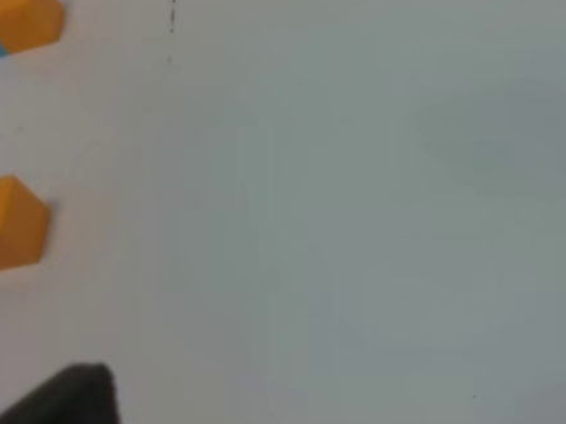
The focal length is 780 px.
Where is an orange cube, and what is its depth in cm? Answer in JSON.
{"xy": [12, 220], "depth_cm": 39.9}
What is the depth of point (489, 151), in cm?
39.9
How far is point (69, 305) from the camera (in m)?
0.388
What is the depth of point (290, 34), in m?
0.483
